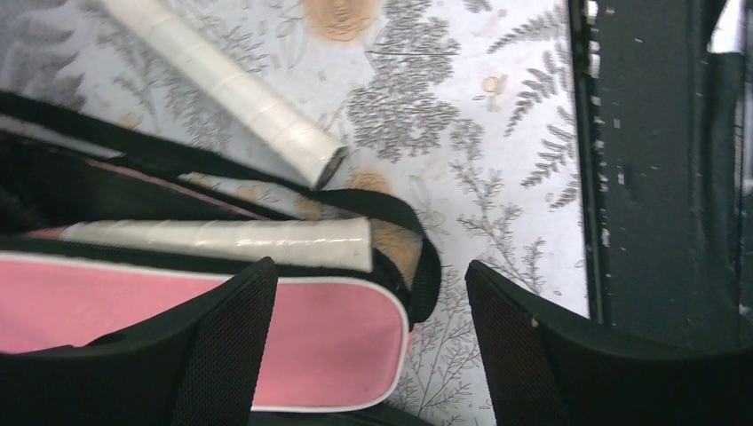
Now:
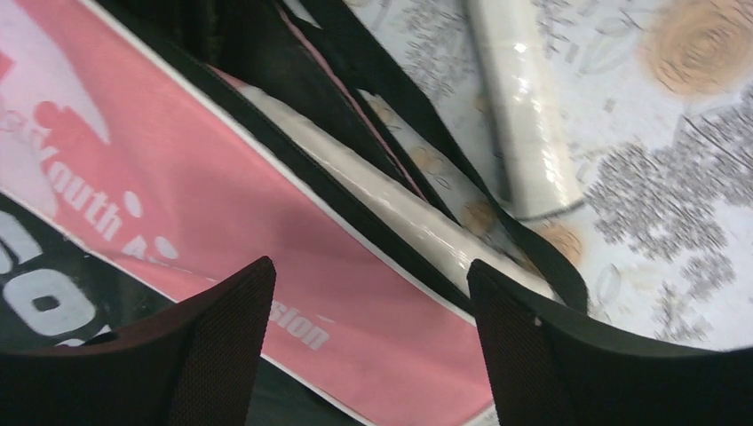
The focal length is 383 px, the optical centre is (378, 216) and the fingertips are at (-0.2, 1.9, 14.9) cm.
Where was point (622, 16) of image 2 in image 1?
[283, 19]
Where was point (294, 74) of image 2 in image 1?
[126, 196]
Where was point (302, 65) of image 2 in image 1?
[127, 185]
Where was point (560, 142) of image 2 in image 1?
[298, 122]
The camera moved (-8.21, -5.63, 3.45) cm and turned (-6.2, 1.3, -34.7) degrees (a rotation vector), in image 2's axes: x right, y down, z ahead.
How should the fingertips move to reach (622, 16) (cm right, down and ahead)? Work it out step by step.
Match in image 1: (283, 19)
Lens distortion: small
Without the rotation = (283, 19) rotated by (6.2, -1.3, 34.7) degrees = (419, -59)
Disparity in x = 419 - 622 = -203 px
Pixels from centre = 419 - 378 = 41 px
Depth = (focal length * move right - pixels from centre * move ahead) / disparity = (383 * (-8.21) - 41 * 3.45) / (-203) = (-3144.43 - 141.45) / (-203) = -3285.88 / (-203) = 16.2 cm
Right of the camera ~ 10.5 cm
Down from the camera ~ -8.6 cm
From the fingertips = (right, down, depth) - fingertips = (10.5, -8.6, 16.2) - (-0.2, 1.9, 14.9) = (10.7, -10.5, 1.3) cm
If I closed now, would that point be between the fingertips? no
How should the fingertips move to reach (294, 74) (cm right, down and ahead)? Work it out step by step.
Match in image 1: (126, 196)
Lens distortion: small
Without the rotation = (126, 196) rotated by (6.2, -1.3, 34.7) degrees = (177, 6)
Disparity in x = 177 - 294 = -117 px
Pixels from centre = 177 - 378 = -201 px
Depth = (focal length * move right - pixels from centre * move ahead) / disparity = (383 * (-8.21) - (-201) * 3.45) / (-117) = (-3144.43 - (-693.45)) / (-117) = -2450.98 / (-117) = 20.9 cm
Right of the camera = (x - centre x) * depth / focal length = (294 - 378) * 20.9 / 383 = -4.6 cm
Down from the camera = (y - centre y) * depth / focal length = (74 - 216) * 20.9 / 383 = -7.7 cm
From the fingertips = (right, down, depth) - fingertips = (-4.6, -7.7, 20.9) - (-0.2, 1.9, 14.9) = (-4.4, -9.6, 6.0) cm
If I closed now, would that point be between the fingertips? no
